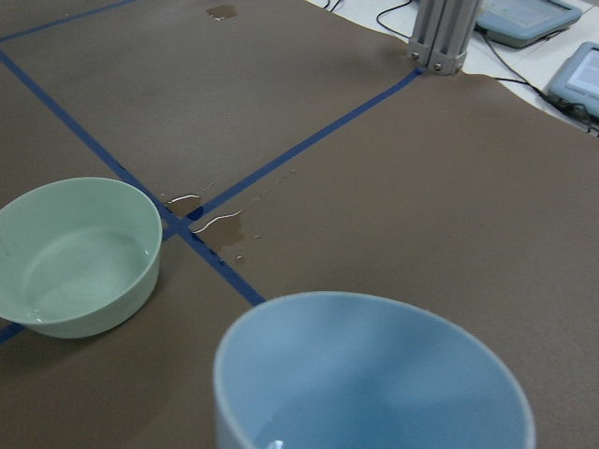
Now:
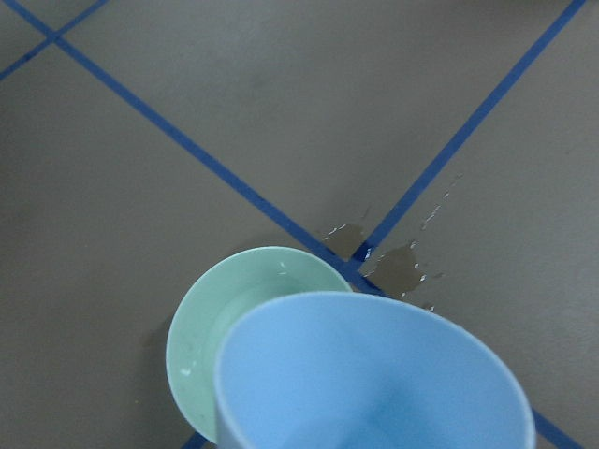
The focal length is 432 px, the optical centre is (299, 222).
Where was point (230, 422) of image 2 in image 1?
on the gripper
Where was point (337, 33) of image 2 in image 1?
[178, 97]
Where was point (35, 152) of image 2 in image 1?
out of view
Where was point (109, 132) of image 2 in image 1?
out of view
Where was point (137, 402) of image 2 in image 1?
out of view
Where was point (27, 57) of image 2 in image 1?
out of view
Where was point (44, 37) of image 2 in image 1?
out of view
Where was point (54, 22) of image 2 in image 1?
out of view
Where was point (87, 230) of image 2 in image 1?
out of view
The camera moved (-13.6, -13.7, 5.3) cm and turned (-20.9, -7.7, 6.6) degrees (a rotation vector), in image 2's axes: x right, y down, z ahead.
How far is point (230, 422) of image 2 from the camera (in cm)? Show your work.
In image 1: it moves with the camera, so can't triangulate
Depth ≈ 10.4 cm
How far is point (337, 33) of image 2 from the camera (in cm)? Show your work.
In image 1: (178, 97)
Lens distortion: small
With the camera's turn undone = (178, 97) rotated by (20.9, 7.7, -6.6) degrees = (197, -80)
Disparity in x = 197 − 337 = -140 px
Pixels from centre = 197 − 299 = -102 px
Depth = (focal length × move right − pixels from centre × move ahead) ÷ disparity = (432 × (-13.6) − (-102) × 5.3) ÷ (-140) = (-5875.2 − (-540.6)) ÷ (-140) = -5334.6 ÷ (-140) = 38.1 cm
